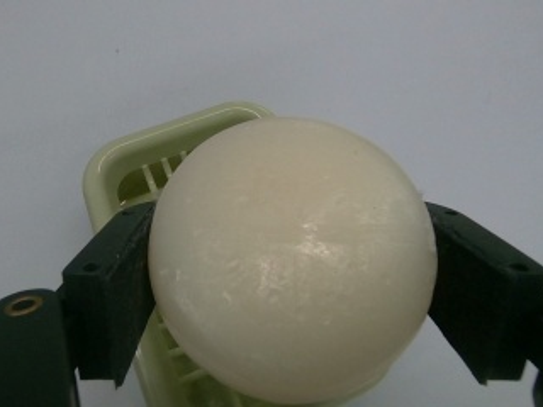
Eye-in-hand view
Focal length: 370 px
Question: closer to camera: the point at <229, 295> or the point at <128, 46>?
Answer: The point at <229, 295> is closer.

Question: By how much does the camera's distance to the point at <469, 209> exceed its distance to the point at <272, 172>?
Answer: 10.8 centimetres, approximately.

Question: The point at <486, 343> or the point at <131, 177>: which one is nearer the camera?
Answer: Pretty sure it's the point at <486, 343>.

